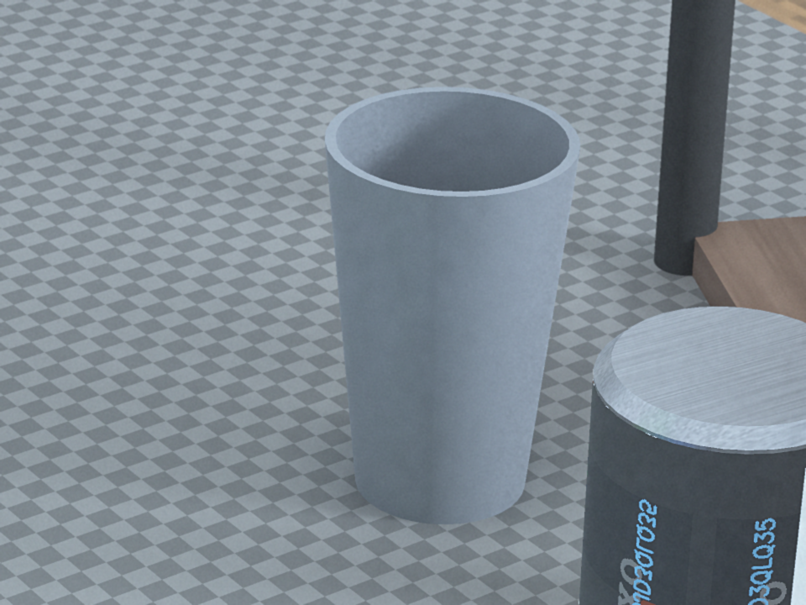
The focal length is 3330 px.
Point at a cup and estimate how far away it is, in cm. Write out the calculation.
Pixel: (447, 290)
Endpoints: (452, 87), (452, 523)
Apparent size = 523 - 87 = 436 px
True size ≈ 12.4 cm
Depth = focal length · true size / apparent size = 3330 · 12.4 / 436 = 94.7 cm
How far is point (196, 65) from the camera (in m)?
1.228
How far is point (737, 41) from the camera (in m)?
1.261
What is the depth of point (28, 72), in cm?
121.8
